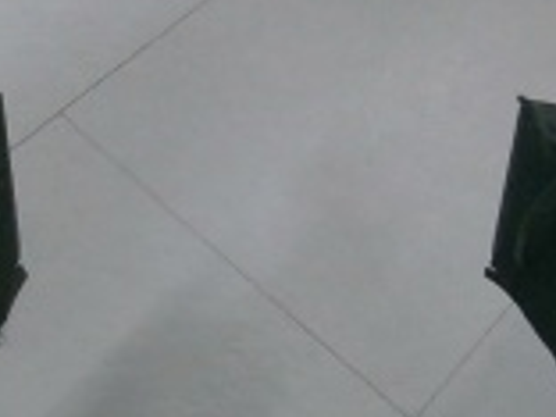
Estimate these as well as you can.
The 3D distance between the surface at (343, 351) and the surface at (479, 219) comes to 3.9 centimetres.
Seen from the camera, the surface at (343, 351) lies at a depth of 14.0 centimetres.
Measured from the camera, the surface at (433, 222) is 15.4 centimetres away.
In this image, the depth of the surface at (479, 219) is roughly 15.6 centimetres.
Looking through the camera, the surface at (490, 390) is about 13.9 centimetres away.
The surface at (397, 165) has a depth from the camera of 16.0 centimetres.
